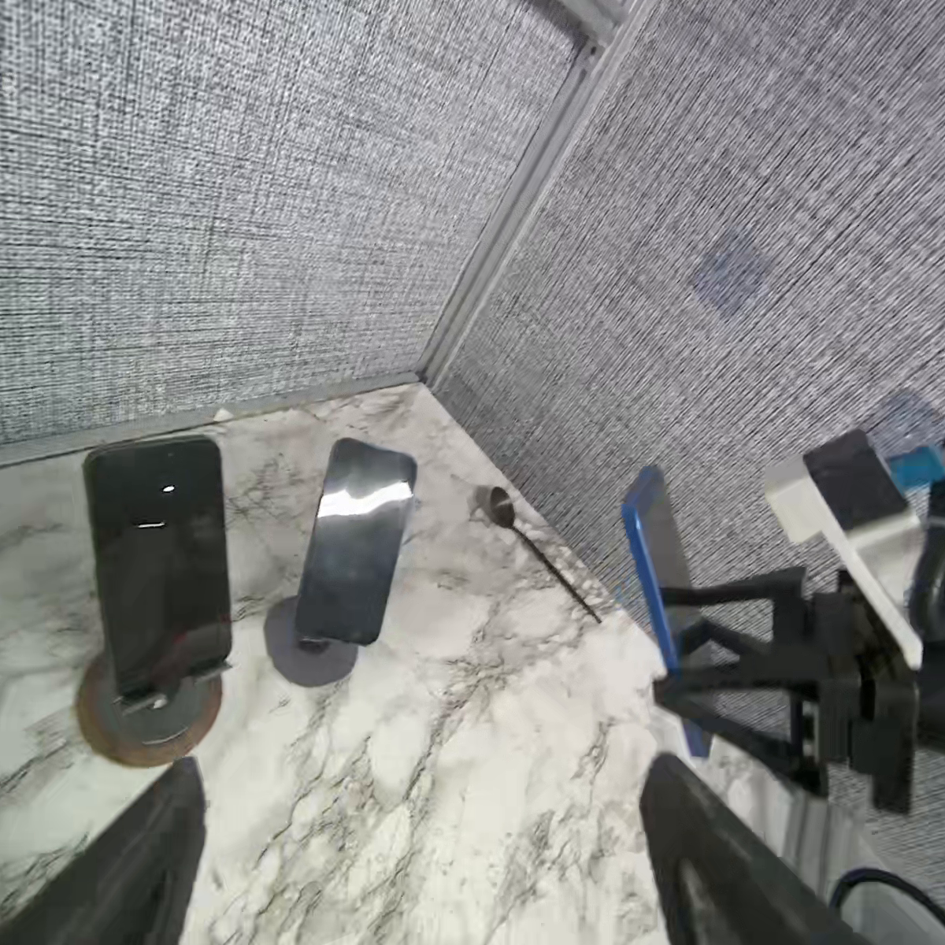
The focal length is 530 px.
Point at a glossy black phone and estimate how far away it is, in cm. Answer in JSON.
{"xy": [150, 483], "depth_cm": 29.0}
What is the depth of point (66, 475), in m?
0.458
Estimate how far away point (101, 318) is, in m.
0.466
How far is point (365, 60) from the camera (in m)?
0.466
